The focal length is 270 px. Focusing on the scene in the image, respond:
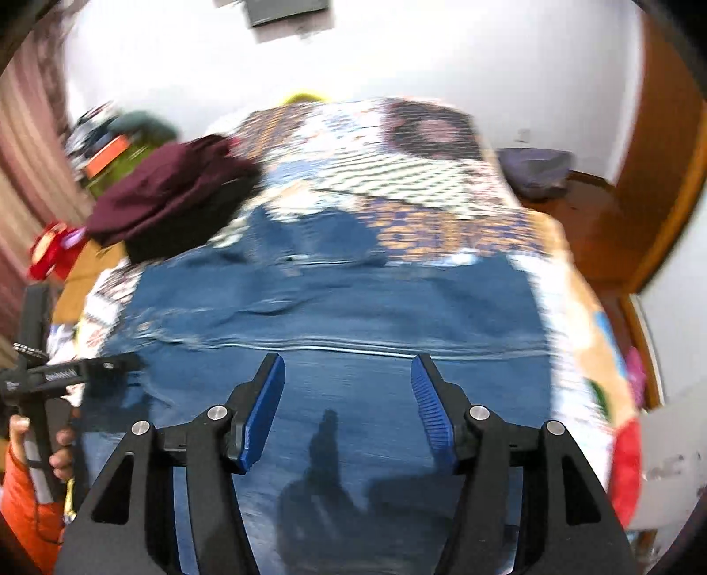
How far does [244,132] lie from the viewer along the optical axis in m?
0.601

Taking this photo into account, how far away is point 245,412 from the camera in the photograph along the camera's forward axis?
74 mm

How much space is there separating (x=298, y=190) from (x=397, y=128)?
344mm

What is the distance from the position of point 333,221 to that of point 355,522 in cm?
32.7

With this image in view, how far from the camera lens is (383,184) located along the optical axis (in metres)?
0.432

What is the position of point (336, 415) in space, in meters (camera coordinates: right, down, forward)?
(-0.006, 0.086, 0.178)

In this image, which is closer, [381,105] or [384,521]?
[384,521]

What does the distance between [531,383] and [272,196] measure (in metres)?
0.426

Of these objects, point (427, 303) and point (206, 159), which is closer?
point (427, 303)

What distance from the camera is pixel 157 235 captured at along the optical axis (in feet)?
1.174

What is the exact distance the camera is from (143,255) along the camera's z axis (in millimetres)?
395

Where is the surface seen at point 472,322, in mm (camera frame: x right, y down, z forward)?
(104, 24, 205)

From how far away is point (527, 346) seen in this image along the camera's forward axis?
0.557 feet

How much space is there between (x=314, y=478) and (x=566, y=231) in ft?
5.020

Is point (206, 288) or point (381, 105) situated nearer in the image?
point (206, 288)

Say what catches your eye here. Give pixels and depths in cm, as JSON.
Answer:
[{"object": "bed", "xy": [442, 185], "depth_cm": 47.4}]

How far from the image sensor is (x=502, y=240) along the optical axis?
291 millimetres

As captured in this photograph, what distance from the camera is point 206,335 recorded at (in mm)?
274
